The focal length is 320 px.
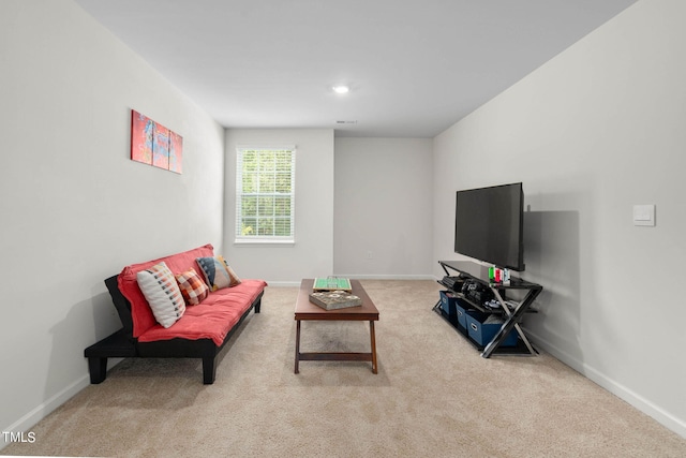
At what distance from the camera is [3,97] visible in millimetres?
1609

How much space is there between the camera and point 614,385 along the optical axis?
2.15m

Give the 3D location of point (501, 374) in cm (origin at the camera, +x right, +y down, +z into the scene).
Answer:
(117, 108, 238)

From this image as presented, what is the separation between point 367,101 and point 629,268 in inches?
117

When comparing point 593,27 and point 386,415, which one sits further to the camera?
point 593,27

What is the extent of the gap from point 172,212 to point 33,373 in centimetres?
189

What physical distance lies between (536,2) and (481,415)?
101 inches

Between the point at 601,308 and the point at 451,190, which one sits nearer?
the point at 601,308

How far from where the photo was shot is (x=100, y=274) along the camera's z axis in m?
2.31

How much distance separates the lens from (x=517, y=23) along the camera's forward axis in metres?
2.25

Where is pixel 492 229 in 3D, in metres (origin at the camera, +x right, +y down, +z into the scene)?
(1.44, 0.00, 3.09)

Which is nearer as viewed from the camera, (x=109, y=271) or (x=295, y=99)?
(x=109, y=271)

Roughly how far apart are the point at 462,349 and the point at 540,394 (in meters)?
0.76

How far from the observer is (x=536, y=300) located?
2.94m

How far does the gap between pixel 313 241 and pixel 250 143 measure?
1868 mm

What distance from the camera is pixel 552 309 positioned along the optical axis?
2.75m

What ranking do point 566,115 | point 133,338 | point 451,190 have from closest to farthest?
point 133,338
point 566,115
point 451,190

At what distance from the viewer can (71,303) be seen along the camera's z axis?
80.8 inches

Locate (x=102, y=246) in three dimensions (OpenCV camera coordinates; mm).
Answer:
(-1748, 125, 2332)

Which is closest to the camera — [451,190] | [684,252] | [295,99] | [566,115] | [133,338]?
[684,252]

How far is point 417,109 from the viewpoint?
4191mm

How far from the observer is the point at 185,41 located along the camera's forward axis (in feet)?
8.21

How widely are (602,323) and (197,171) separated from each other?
4.32m
